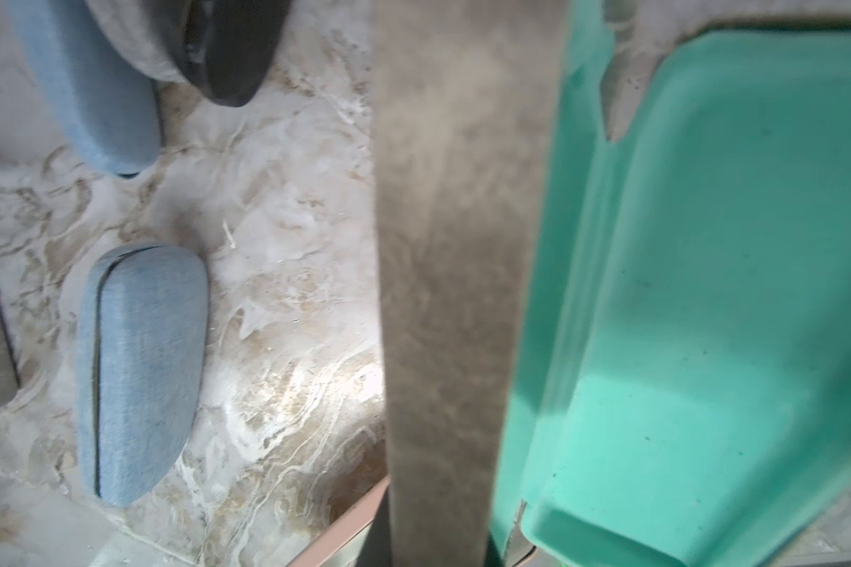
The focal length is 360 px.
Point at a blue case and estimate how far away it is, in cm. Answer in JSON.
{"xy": [142, 323], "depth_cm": 18.9}
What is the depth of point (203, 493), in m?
0.286
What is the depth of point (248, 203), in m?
0.226
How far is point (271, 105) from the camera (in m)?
0.211
